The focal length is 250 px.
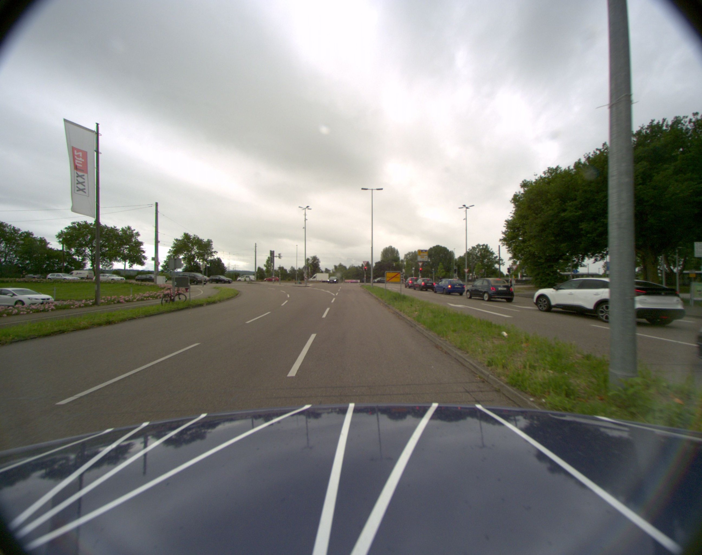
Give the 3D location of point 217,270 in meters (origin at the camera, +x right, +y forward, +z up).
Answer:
(-42.13, 76.90, 2.96)

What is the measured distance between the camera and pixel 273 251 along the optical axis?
155 ft

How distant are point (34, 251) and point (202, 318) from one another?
107552mm

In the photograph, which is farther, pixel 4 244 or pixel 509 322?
pixel 4 244

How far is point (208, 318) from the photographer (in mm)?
11327

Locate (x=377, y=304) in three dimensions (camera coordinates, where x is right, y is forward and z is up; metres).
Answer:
(1.61, 15.44, -1.50)

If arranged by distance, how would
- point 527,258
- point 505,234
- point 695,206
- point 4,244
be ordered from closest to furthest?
point 695,206, point 527,258, point 505,234, point 4,244

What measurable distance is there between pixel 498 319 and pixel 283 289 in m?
26.0

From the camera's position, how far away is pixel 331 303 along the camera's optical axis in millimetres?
15811

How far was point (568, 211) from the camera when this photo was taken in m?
16.9

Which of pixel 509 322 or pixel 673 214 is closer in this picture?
pixel 509 322

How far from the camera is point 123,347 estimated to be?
6.74 m

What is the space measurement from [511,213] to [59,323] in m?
49.7

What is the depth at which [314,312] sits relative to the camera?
12130mm

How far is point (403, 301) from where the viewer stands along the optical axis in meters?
13.2

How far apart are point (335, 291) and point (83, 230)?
90.1 m

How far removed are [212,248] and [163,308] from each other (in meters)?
75.5

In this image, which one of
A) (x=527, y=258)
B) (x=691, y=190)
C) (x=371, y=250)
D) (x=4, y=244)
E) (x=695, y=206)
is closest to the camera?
(x=691, y=190)

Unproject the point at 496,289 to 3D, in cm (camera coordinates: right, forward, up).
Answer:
(880, 1503, -58)

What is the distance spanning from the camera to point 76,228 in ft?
232

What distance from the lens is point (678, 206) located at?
509 inches

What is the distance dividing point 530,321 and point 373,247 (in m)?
22.4
